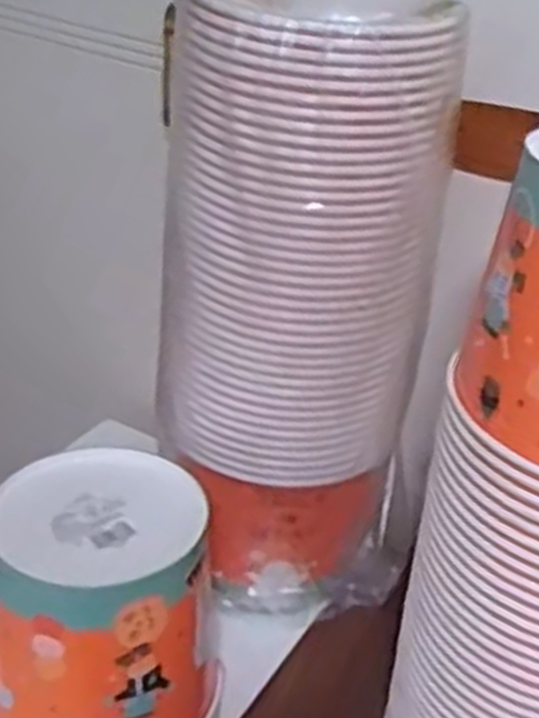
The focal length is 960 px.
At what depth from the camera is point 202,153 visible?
55.4 cm

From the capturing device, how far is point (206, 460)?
2.162 ft

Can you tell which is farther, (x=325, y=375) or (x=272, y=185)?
(x=325, y=375)

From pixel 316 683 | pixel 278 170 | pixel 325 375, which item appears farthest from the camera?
pixel 316 683

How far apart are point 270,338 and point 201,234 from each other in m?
0.077

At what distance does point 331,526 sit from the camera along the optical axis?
0.685m

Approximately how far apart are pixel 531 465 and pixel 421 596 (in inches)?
5.13

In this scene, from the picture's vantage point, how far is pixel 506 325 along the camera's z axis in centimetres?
45.4

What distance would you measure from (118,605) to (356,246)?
0.242 metres

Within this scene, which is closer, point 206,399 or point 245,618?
point 206,399

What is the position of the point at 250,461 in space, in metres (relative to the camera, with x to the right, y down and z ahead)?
(-0.012, 0.067, 0.648)

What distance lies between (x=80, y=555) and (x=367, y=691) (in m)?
0.235

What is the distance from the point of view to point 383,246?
22.37 inches

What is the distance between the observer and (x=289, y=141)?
1.684 ft

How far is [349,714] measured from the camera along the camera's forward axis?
659 mm

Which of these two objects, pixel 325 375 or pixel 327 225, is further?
pixel 325 375

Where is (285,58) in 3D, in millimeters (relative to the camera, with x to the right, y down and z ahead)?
(9, -158, 493)

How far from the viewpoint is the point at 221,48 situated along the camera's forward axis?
51.4 centimetres

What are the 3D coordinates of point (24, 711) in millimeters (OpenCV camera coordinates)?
(-138, 199, 569)

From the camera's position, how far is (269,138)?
20.52 inches

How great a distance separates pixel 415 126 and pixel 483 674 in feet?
0.998

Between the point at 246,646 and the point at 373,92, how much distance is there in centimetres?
39.9

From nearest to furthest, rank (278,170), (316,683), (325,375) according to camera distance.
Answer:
1. (278,170)
2. (325,375)
3. (316,683)
